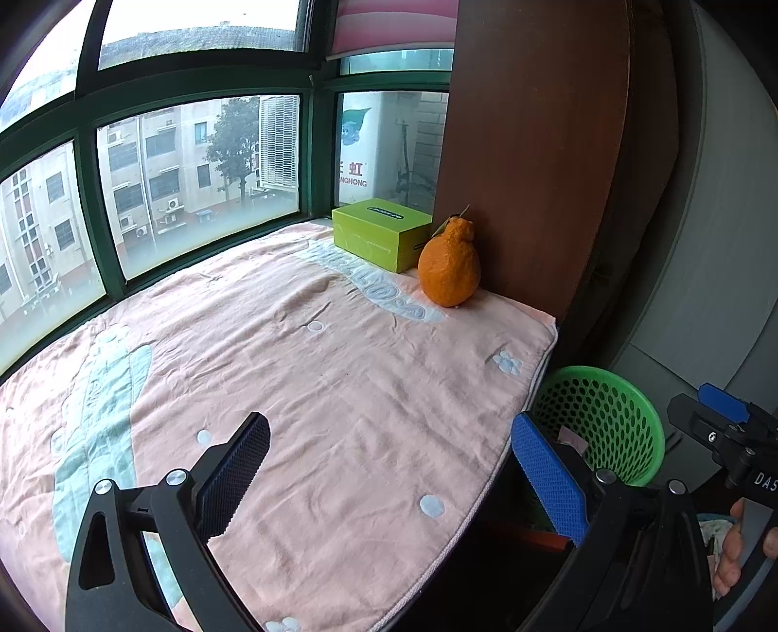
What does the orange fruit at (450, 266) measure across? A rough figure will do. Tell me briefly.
0.10 m or so.
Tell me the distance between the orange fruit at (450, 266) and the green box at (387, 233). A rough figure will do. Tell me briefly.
Estimated: 0.16 m.
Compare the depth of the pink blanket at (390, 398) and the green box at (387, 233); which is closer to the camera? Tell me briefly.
It looks like the pink blanket is nearer.
